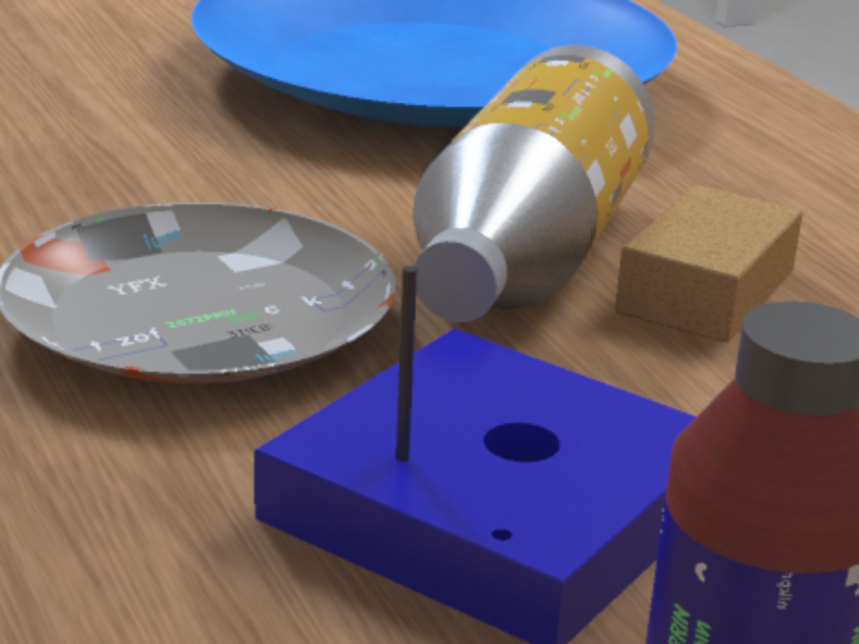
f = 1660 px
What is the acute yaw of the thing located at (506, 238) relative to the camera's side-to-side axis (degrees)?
71
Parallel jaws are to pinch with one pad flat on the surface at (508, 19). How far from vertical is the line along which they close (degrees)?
25
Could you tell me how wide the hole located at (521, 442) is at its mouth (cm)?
2.3
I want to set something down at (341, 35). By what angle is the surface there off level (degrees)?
1
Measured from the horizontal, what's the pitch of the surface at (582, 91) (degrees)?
20
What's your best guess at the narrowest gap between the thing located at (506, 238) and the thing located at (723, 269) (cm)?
1.1
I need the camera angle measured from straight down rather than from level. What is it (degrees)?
63
